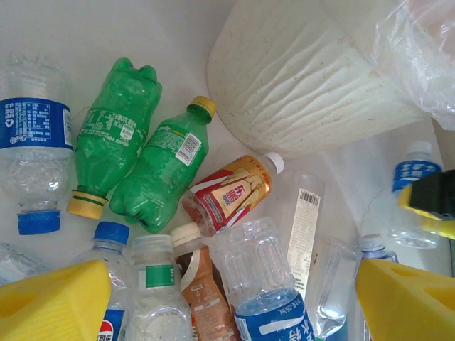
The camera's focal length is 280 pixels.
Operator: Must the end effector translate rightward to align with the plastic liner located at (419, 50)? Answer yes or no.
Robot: yes
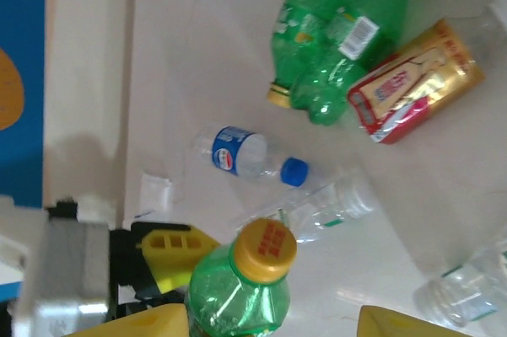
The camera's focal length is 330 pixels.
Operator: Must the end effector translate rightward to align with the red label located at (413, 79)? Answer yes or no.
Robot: yes
